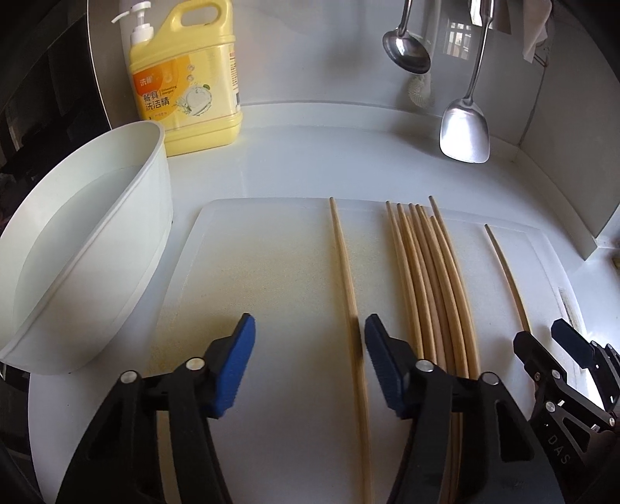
Question: Let me check the distance from the point at (396, 199) to the yellow dish soap bottle at (186, 85). (Unit: centimeters)
Answer: 27.2 cm

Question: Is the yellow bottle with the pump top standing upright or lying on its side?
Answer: The yellow bottle is standing upright.

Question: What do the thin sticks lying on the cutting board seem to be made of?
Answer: Wood or bamboo

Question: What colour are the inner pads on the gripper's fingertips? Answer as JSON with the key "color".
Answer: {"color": "blue"}

Question: which is nearer, the white cutting board at (252, 271) or the point at (286, 404)
Answer: The point at (286, 404)

Question: Which of the steel spatula at (465, 131) and the yellow dish soap bottle at (186, 85) is at the greater distance from the camera?
Answer: The steel spatula

